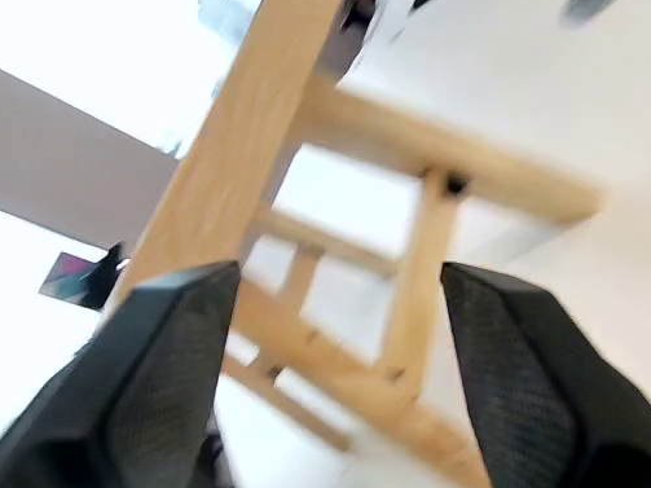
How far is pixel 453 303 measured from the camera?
0.313ft

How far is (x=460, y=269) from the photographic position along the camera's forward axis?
3.67 inches

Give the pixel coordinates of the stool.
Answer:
(240, 126)

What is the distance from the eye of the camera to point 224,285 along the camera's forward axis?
0.091 metres

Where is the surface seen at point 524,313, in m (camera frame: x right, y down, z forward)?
(0.034, 0.012, 0.067)

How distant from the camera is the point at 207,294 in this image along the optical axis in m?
0.081

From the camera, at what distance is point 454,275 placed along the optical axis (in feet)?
0.313

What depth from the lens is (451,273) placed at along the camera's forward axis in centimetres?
9.8

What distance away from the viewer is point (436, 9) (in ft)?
2.067

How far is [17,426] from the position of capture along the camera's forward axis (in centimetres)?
5.0
